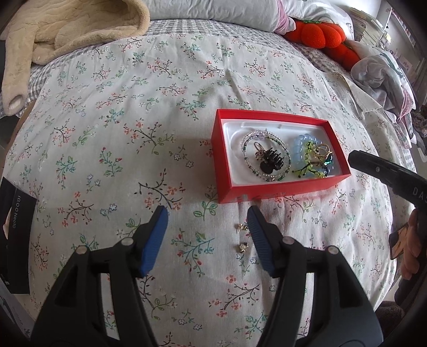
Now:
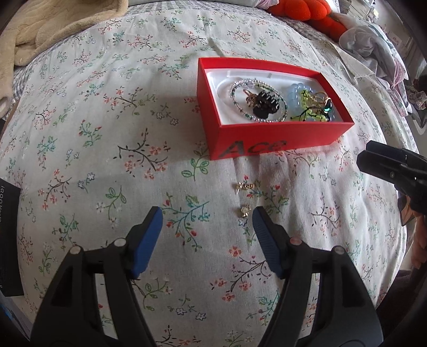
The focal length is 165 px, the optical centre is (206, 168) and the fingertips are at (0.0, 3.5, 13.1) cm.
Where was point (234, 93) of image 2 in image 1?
[245, 148]
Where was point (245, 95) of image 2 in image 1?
[255, 149]
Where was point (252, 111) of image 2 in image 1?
[259, 166]
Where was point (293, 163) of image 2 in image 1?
[289, 209]
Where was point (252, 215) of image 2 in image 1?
[248, 250]
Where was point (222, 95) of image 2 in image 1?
[234, 146]
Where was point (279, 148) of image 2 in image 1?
[279, 195]
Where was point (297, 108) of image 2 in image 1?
[300, 162]
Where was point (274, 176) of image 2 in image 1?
[271, 220]
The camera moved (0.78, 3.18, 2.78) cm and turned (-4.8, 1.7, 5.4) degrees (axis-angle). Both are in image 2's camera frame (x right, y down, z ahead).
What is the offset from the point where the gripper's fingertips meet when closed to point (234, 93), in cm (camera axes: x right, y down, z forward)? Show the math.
In image 1: (245, 148)
Lens distortion: too large to triangulate
Estimated depth ≈ 14.4 cm
Right of the camera ≈ 2.7 cm
Down from the camera ≈ -7.1 cm
Offset = (right, down, depth) − fingertips = (2.7, -7.1, 14.4) − (0.0, 3.5, 13.1) = (2.7, -10.6, 1.3) cm
Between the fingers? no
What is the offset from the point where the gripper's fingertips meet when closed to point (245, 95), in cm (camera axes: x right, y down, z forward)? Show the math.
In image 1: (255, 149)
Lens distortion: too large to triangulate
Estimated depth ≈ 15.5 cm
Right of the camera ≈ 4.1 cm
Down from the camera ≈ -7.5 cm
Offset = (right, down, depth) − fingertips = (4.1, -7.5, 15.5) − (0.0, 3.5, 13.1) = (4.1, -11.0, 2.4) cm
Between the fingers? no
